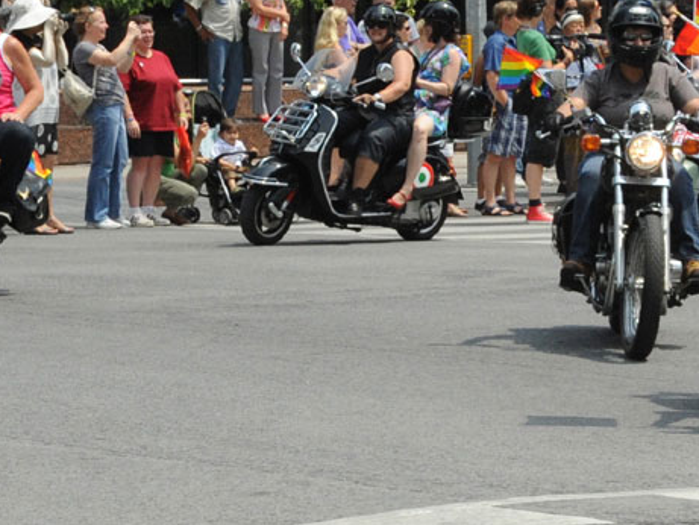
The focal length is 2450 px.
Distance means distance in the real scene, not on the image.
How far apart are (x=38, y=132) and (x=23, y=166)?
1270 mm

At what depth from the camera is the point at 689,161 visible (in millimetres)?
12396

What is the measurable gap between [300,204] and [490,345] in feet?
21.2

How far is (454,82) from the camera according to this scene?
62.8 feet

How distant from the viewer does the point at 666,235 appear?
37.2 feet

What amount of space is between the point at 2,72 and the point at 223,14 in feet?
49.8

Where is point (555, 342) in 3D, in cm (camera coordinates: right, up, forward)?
(104, -40, 1237)

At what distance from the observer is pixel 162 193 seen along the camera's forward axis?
68.9 ft

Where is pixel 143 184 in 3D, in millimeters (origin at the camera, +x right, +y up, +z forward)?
(-1741, 663, 20927)

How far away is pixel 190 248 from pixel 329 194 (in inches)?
43.8

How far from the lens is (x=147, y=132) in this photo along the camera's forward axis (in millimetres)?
20423

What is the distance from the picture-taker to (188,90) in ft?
111

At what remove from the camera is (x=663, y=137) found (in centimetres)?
1163

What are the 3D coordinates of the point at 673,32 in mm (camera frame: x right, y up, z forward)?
(2915, 2065, 21909)

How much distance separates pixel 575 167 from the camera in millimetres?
12645

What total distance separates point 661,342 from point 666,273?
108 centimetres

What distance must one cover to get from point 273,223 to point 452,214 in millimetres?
3594

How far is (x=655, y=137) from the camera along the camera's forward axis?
11550mm
